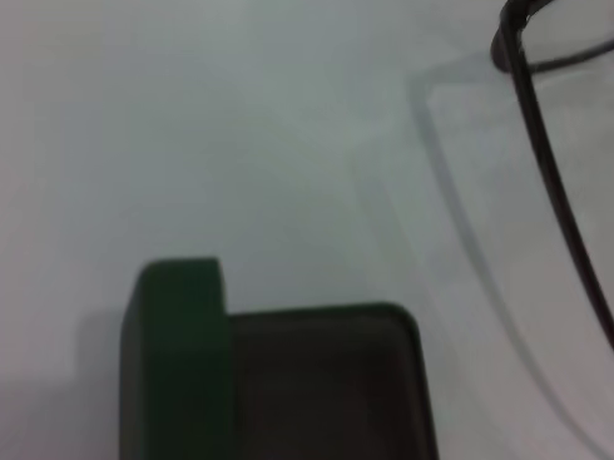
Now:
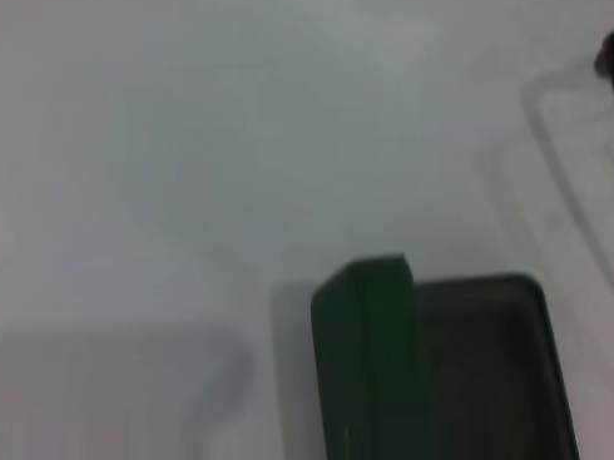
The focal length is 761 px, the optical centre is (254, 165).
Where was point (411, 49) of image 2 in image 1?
[281, 28]
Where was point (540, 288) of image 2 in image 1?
[415, 324]
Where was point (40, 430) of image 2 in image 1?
out of view
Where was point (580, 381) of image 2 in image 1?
[462, 446]
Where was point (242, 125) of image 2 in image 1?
[64, 106]
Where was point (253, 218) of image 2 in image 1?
[64, 222]
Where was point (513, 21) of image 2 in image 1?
[402, 4]
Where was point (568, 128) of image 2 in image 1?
[459, 130]
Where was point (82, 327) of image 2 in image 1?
out of view
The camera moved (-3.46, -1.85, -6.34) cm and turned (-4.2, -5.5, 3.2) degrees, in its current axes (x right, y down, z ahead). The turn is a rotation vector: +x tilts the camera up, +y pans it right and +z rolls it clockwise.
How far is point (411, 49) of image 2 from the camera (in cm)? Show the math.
Match in image 1: (281, 28)
Lens distortion: small
Corrected for the turn = (281, 28) rotated by (4.2, 5.5, -3.2) degrees = (346, -35)
Parallax in y = -35 - 49 = -84 px
Pixels from centre = -35 - 165 = -200 px
Depth = (focal length × move down - pixels from centre × move ahead) / parallax = (761 × (-1.85) - (-200) × (-6.34)) / (-84) = (-1407.85 - 1268) / (-84) = -2675.85 / (-84) = 31.9 cm
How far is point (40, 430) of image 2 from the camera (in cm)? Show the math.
Match in image 1: out of view, so can't triangulate
Depth ≈ 28.8 cm
